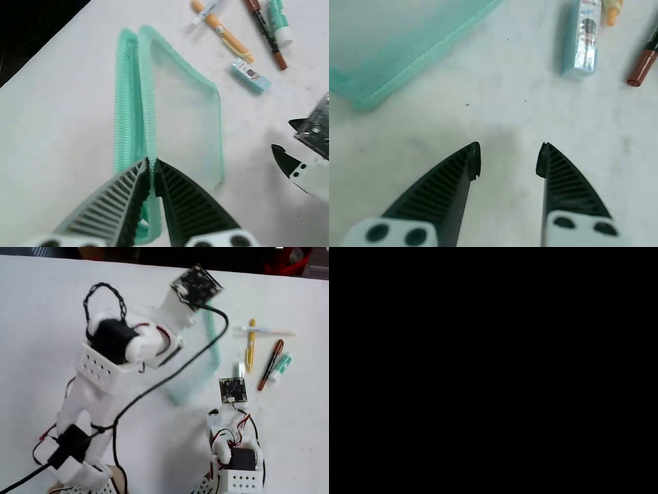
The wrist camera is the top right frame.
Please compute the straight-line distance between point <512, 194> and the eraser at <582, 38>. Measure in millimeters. ~133mm
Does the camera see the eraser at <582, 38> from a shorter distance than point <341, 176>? no
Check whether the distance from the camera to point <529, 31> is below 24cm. yes
